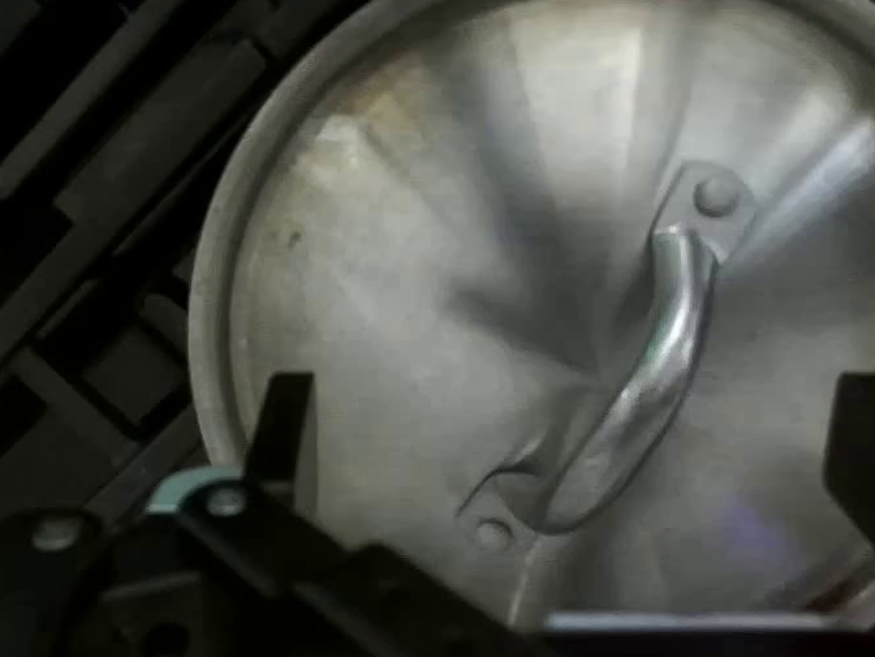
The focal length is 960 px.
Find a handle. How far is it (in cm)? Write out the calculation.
Pixel: (560, 481)
Opposite edges: (532, 527), (744, 188)
Size in pixels = √((744 - 532)² + (527 - 188)²) = 400 px
True size ≈ 8.9 cm
Depth = focal length × true size / size in pixels = 960 × 8.9 / 400 = 21.4 cm
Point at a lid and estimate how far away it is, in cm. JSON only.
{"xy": [617, 194], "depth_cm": 21.5}
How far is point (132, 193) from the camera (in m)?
0.232
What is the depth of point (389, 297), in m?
0.226
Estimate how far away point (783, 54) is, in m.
0.208
